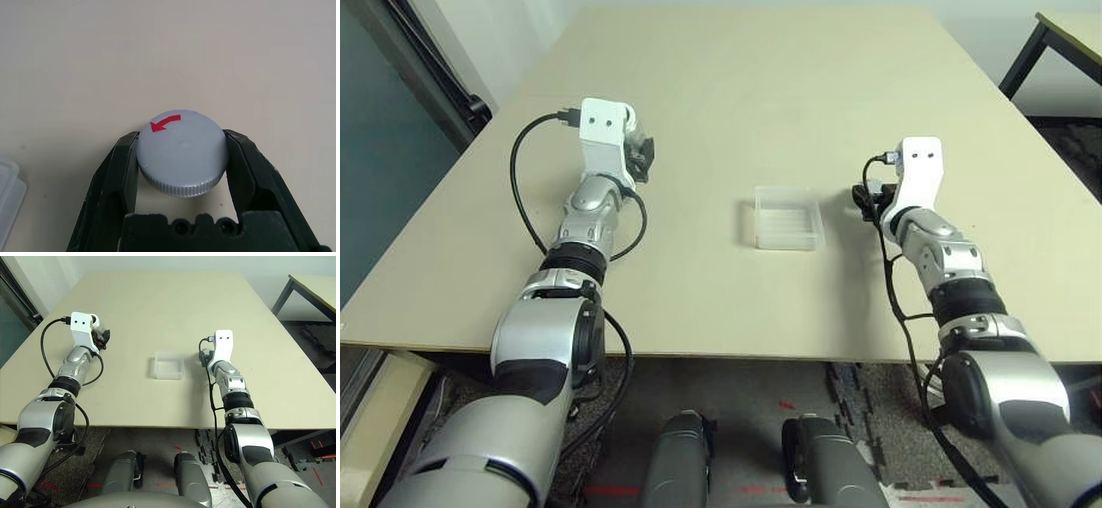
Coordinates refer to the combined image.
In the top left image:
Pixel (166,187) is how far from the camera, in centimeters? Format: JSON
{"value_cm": 10.0}

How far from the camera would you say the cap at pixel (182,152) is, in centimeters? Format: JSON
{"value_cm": 10.6}

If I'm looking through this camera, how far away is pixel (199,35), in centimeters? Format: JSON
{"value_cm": 21.7}

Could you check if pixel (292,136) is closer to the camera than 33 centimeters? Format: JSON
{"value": true}

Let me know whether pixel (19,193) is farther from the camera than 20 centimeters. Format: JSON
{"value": false}

